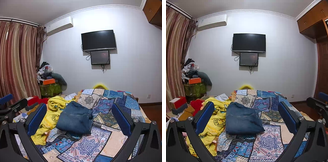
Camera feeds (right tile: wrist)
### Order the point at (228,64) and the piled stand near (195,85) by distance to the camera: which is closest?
The piled stand near (195,85).

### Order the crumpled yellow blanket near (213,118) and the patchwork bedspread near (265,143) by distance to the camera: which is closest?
The patchwork bedspread.

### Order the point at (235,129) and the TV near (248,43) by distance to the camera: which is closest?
The point at (235,129).

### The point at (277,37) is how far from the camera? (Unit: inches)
59.0 inches.

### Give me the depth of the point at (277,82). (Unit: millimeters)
1707 millimeters.

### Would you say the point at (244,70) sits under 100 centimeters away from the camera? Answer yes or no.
No.

